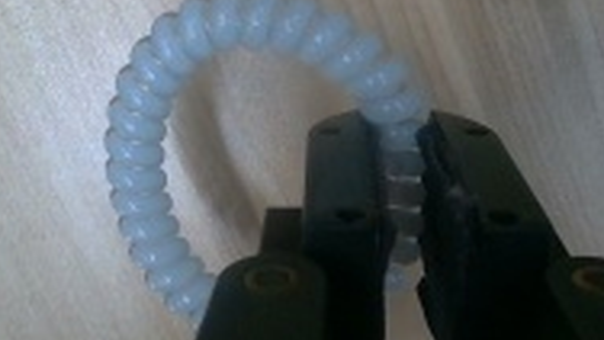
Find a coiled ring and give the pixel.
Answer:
(159, 178)

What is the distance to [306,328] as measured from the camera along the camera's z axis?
0.216ft

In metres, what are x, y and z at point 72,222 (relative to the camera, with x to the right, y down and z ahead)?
(-0.044, 0.010, 0.135)

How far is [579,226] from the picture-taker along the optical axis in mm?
136

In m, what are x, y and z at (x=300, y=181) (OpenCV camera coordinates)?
(0.000, 0.002, 0.133)

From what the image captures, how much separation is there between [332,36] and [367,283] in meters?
0.033

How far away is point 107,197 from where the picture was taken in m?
0.134

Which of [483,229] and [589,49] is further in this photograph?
[589,49]

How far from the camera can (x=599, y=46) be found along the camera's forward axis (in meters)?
0.126

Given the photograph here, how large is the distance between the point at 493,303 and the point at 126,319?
0.086 meters

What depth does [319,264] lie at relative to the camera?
0.077 metres

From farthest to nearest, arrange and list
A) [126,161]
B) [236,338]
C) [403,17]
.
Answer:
[403,17] > [126,161] > [236,338]

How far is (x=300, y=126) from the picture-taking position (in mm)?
130

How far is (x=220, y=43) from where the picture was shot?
0.091 meters

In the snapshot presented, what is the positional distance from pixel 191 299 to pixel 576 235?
3.09 inches

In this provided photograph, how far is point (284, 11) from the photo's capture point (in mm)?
90

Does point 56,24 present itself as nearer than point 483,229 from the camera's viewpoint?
No
